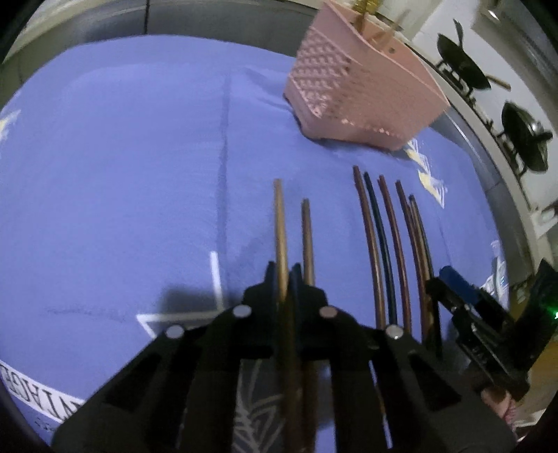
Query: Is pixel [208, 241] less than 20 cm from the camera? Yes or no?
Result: yes
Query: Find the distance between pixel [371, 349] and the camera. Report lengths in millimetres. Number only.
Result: 65
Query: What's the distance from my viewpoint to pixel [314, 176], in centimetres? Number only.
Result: 17.1
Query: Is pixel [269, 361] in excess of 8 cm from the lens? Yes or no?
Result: yes
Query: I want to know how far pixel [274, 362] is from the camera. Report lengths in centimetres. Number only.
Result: 10.6
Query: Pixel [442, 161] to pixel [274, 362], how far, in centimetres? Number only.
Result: 44.0
